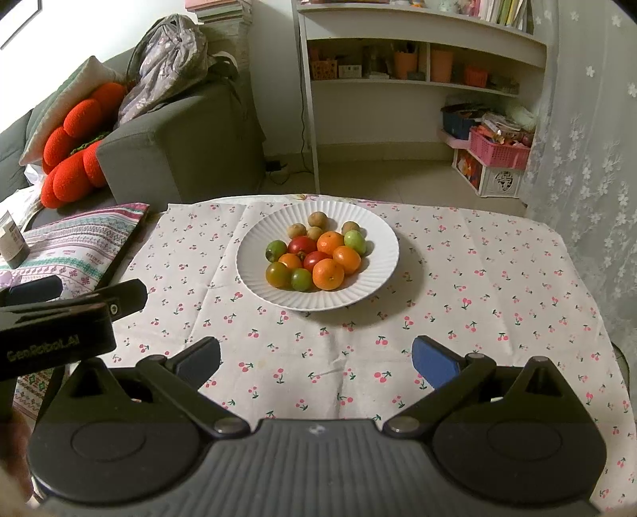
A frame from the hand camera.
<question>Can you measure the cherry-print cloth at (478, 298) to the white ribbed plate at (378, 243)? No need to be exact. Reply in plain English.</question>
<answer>16 cm</answer>
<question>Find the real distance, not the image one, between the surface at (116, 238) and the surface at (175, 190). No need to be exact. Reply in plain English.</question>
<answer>roughly 16 cm</answer>
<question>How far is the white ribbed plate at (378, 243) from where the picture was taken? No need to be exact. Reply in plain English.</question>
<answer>That's 39 cm.</answer>
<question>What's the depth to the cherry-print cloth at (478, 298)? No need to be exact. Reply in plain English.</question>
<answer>Roughly 35 cm.</answer>
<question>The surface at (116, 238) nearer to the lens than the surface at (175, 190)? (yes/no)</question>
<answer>Yes</answer>
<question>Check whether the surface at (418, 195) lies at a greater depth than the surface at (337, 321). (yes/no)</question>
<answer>Yes</answer>
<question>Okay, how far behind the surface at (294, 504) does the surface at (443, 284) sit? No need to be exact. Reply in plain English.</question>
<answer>Something like 34 cm.</answer>
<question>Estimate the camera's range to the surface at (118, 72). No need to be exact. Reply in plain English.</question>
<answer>Looks like 67 cm.</answer>
